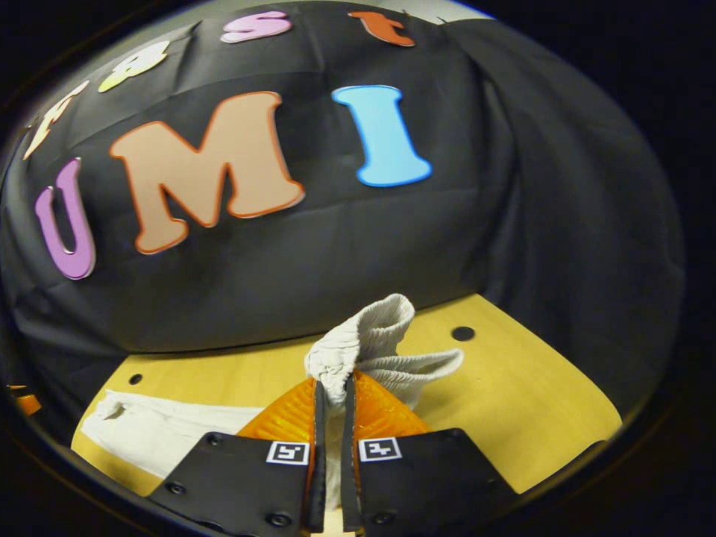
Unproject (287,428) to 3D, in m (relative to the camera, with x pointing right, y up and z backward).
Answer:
(-0.026, -0.074, -0.075)

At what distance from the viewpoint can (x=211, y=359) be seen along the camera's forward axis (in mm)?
464

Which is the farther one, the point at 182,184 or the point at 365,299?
the point at 365,299

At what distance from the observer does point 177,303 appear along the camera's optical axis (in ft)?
1.286

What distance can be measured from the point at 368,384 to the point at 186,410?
17.16 inches

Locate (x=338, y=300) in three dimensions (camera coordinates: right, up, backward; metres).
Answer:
(-0.039, -0.077, -0.495)

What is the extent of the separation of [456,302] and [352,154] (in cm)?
47.1

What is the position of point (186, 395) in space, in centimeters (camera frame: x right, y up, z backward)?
(-34.8, -30.3, -33.8)

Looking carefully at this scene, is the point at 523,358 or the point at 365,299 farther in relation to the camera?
the point at 365,299

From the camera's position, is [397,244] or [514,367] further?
[397,244]

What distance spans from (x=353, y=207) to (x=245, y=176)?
8.21 inches

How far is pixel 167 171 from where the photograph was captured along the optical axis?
0.293 metres

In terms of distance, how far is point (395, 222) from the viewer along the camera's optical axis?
0.467 m

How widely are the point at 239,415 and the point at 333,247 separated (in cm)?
39.1

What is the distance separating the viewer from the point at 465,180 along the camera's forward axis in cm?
48.1

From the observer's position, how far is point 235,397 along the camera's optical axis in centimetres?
35.3

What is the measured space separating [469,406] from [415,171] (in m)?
0.490

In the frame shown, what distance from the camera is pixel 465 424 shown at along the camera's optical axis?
25.6 cm

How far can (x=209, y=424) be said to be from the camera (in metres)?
0.270

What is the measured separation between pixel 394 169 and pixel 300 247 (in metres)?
0.252

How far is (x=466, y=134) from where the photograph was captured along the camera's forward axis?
17.53 inches
